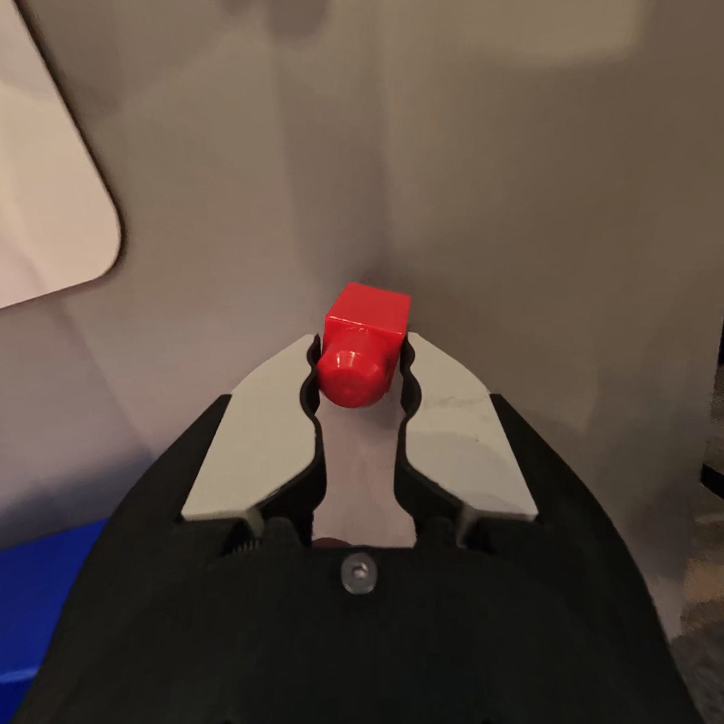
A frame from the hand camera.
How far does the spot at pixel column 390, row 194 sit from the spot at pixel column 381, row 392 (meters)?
0.100 metres.
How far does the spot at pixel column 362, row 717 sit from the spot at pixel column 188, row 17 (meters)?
0.218 metres.
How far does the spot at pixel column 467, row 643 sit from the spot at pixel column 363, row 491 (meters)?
0.175 metres.
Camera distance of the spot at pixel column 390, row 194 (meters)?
0.147 metres.
